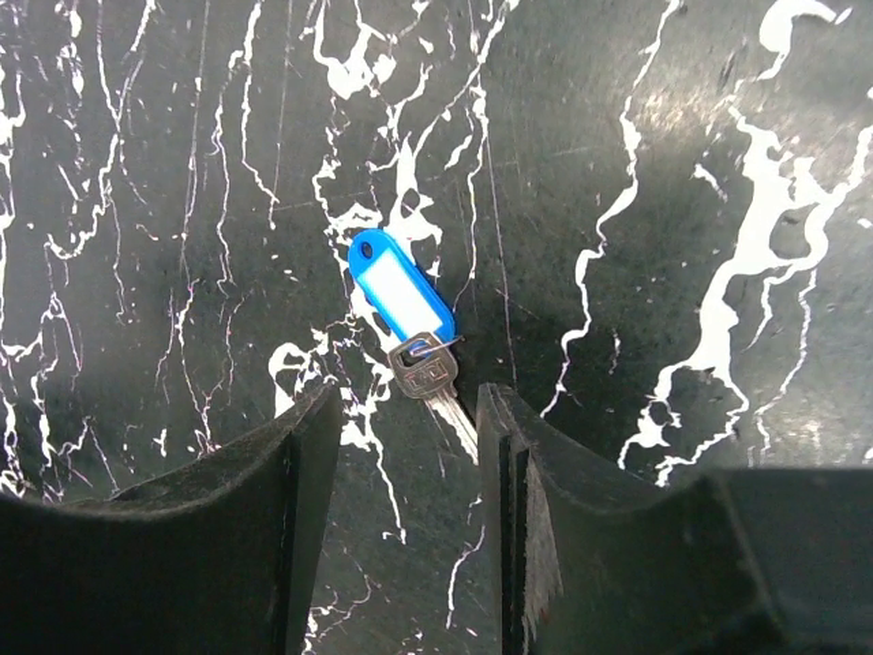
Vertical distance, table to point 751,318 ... 0.000 m.
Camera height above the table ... 0.157 m.
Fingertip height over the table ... 0.035 m.
